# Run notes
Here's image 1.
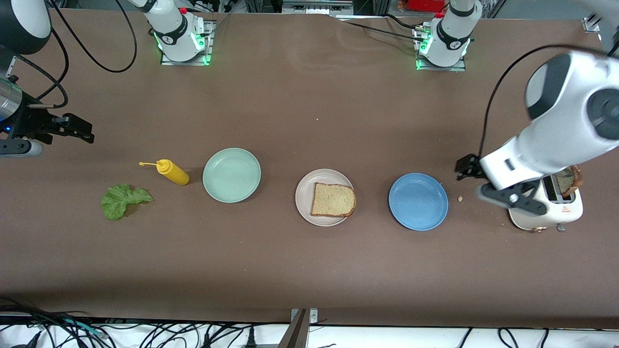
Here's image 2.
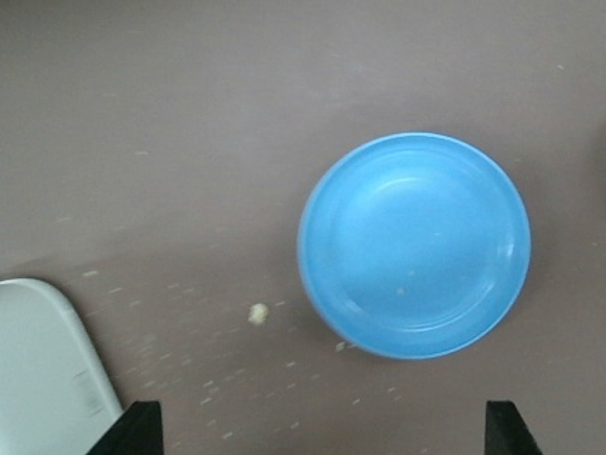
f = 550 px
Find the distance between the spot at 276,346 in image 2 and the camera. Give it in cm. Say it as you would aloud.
fifty-two centimetres
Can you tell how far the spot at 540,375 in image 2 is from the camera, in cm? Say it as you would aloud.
fifty centimetres
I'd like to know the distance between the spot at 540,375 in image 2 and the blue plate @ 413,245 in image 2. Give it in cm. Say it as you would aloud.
eighteen centimetres
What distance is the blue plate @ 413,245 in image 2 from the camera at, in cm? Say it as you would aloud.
forty-eight centimetres
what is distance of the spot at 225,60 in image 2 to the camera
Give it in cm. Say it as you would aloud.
forty-eight centimetres
